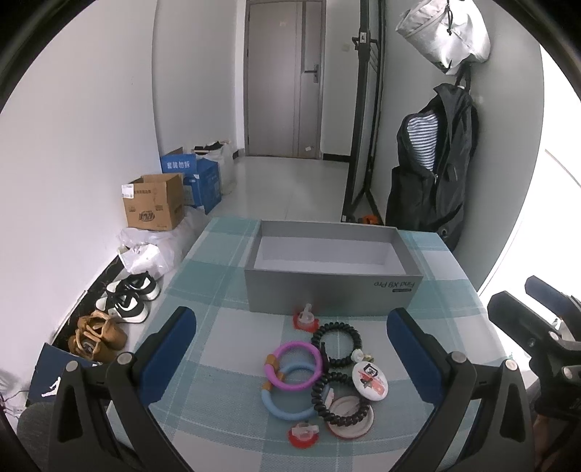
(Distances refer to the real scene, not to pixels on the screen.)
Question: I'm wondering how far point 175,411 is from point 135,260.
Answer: roughly 0.858 m

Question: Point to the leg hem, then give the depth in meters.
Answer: not in frame

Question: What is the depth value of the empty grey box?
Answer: roughly 0.215 m

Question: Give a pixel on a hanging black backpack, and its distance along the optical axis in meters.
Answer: 432,174, 0.392 m

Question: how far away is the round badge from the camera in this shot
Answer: roughly 0.161 m

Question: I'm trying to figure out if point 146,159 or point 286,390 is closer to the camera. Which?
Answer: point 286,390

